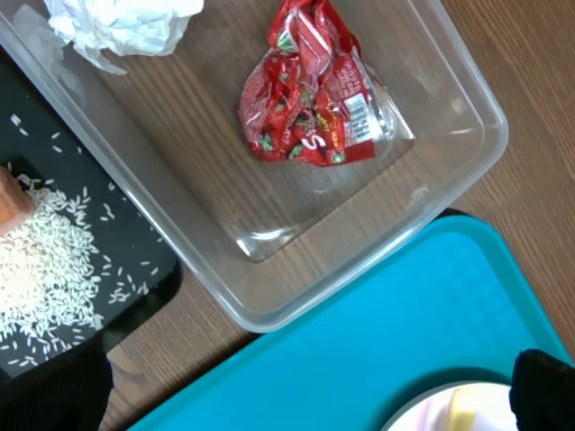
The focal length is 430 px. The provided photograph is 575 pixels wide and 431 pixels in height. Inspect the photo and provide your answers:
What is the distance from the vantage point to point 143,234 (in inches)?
12.14

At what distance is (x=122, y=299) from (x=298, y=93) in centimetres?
19.3

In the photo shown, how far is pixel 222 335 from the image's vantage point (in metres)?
0.328

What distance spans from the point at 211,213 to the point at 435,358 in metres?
0.219

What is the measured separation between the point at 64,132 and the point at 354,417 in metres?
0.307

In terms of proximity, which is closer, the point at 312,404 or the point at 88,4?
the point at 88,4

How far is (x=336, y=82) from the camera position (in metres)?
0.289

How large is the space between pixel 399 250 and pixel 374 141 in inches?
3.42

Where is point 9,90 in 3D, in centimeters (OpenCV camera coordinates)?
(-18.2, -8.2, 28.7)

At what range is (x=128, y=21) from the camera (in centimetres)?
22.6

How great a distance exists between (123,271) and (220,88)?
14.8cm

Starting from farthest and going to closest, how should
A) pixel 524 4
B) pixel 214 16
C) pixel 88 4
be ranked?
pixel 524 4, pixel 214 16, pixel 88 4

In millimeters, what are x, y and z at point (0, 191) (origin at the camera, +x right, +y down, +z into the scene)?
(-179, -15, 273)

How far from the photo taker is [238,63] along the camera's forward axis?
0.303 meters

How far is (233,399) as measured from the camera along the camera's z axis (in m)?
0.332

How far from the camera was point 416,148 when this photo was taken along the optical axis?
32.5cm

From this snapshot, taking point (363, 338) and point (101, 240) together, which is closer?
point (101, 240)

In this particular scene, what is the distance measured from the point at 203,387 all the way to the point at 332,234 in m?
0.152

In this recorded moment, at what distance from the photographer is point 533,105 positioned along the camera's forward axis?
0.332m

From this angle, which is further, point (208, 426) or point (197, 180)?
point (208, 426)

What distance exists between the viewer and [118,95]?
0.974 ft

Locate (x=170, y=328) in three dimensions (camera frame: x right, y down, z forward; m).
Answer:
(-0.087, 0.085, 0.323)

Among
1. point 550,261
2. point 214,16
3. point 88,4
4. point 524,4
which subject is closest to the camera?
point 88,4
